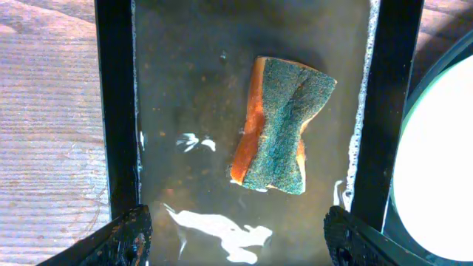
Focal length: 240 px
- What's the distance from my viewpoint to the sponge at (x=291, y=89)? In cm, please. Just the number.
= 15.5
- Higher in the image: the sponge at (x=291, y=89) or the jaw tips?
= the sponge at (x=291, y=89)
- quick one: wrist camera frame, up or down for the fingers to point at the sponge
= up
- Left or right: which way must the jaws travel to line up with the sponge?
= right
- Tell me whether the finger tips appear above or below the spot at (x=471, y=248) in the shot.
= above
